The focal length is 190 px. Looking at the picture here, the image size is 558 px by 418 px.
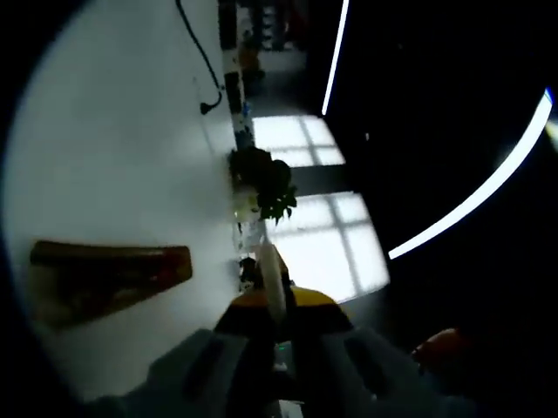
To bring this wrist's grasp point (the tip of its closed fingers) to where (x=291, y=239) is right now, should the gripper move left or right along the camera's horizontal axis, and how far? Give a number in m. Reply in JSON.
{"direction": "right", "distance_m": 0.109}

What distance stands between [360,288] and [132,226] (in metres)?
2.810

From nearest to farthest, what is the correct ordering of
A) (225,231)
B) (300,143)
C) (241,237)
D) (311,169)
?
(225,231) < (241,237) < (311,169) < (300,143)

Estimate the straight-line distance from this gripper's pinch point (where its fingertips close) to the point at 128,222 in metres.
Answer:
0.159

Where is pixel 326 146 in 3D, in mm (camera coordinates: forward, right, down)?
(3610, 882, -1255)

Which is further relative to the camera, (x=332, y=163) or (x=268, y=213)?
(x=332, y=163)

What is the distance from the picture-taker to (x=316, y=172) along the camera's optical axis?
324.7 cm

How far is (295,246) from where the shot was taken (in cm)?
258.8

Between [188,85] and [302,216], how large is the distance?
2613mm

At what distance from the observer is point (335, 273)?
242.2 cm

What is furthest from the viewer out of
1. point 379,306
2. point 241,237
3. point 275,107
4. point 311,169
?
point 275,107

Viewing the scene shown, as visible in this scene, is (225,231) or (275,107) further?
(275,107)

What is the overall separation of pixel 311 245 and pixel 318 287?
63.7 centimetres

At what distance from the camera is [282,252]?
100.08 inches

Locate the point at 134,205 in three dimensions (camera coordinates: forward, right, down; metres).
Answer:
(0.148, -0.161, -0.002)

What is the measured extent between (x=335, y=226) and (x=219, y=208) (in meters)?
2.435

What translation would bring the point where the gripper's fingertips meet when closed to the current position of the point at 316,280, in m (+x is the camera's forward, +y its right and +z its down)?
(2.234, 0.454, 0.977)

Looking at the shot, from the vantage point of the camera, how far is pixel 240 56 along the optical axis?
1966mm

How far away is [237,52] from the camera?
1.824m

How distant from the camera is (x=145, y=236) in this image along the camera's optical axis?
0.162m

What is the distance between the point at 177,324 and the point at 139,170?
8.07 inches

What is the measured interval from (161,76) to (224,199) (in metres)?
0.563

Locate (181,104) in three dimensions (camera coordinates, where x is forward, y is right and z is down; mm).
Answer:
(279, -203, -202)

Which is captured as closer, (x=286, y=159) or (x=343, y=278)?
(x=343, y=278)

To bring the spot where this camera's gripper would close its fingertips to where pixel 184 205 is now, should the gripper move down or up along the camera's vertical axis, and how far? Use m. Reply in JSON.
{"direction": "up", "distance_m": 0.052}

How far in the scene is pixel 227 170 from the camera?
0.876 m

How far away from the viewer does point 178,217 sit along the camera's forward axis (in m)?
0.264
